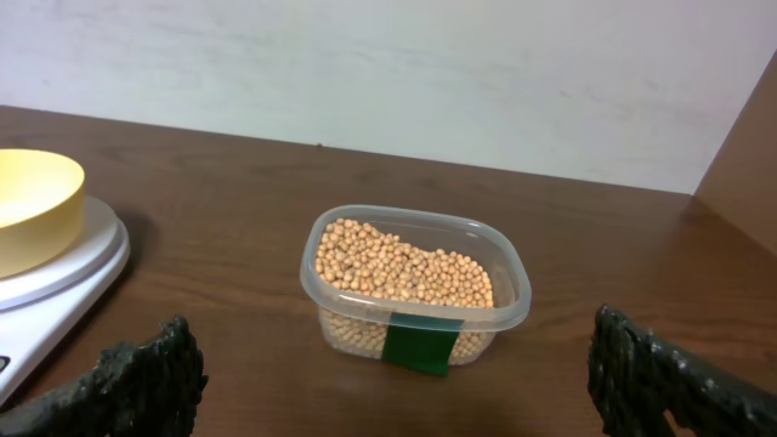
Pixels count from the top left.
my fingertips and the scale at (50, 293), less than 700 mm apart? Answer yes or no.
yes

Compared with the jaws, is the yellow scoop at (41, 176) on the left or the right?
left

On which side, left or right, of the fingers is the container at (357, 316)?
left

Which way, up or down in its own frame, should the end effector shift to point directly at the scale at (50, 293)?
down

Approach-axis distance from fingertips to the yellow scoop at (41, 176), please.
approximately 217 mm

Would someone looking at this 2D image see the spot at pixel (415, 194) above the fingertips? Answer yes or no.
yes

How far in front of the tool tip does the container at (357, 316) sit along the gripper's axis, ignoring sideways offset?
approximately 121 mm

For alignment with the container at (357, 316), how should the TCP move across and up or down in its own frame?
left: 17 mm / down: 84 mm

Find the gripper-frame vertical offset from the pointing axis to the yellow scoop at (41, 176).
down: 27 mm

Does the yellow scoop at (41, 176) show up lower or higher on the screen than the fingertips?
higher

